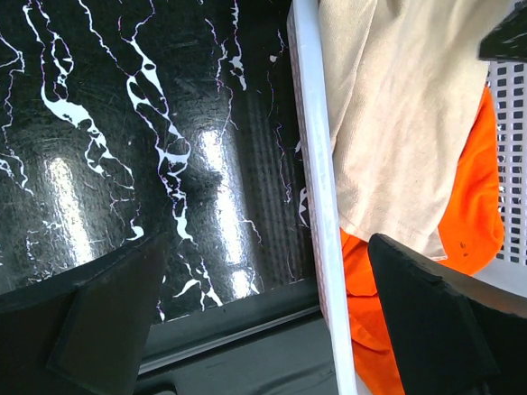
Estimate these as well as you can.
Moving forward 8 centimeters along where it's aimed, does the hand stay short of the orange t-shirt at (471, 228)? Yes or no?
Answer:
yes
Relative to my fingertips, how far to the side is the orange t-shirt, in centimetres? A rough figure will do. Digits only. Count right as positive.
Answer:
+20
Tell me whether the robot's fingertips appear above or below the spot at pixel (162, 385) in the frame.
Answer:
above
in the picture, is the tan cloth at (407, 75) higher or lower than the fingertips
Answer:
higher
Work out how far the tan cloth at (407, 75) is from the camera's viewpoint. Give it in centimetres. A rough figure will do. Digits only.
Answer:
26
